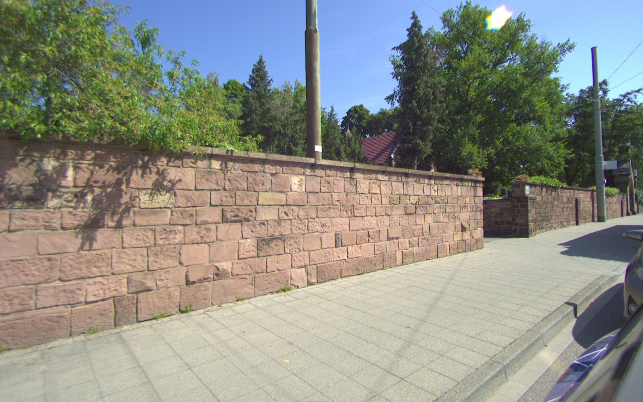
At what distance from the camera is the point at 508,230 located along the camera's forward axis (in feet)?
44.1

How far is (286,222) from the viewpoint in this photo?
4.94m

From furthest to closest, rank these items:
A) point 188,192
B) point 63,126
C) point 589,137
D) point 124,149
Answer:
point 589,137 → point 188,192 → point 124,149 → point 63,126

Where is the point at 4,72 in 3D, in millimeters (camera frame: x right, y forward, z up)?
(-2569, 2730, 985)

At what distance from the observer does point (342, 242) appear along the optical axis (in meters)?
5.72

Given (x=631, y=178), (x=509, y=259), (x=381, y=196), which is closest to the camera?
(x=381, y=196)

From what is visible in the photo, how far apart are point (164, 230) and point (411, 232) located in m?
4.95

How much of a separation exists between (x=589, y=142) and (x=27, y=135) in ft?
126

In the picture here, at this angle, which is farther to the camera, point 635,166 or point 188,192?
point 635,166

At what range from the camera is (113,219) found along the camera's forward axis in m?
3.51

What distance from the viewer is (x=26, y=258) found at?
9.99 ft

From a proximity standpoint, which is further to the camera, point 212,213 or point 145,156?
point 212,213

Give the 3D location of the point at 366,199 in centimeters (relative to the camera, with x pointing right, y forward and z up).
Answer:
(91, 613, -3)

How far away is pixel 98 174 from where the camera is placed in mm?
3424

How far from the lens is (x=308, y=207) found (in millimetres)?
5213

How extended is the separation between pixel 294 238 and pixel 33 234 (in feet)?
9.90

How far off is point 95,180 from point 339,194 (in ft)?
11.5

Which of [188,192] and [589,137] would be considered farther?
[589,137]

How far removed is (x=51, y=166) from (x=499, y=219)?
14.5 meters

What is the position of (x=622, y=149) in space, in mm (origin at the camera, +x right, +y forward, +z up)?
(27085, 29541, 4057)

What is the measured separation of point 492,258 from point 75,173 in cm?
789

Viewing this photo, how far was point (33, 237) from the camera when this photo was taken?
309 centimetres

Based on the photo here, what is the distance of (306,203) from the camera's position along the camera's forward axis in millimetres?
5220
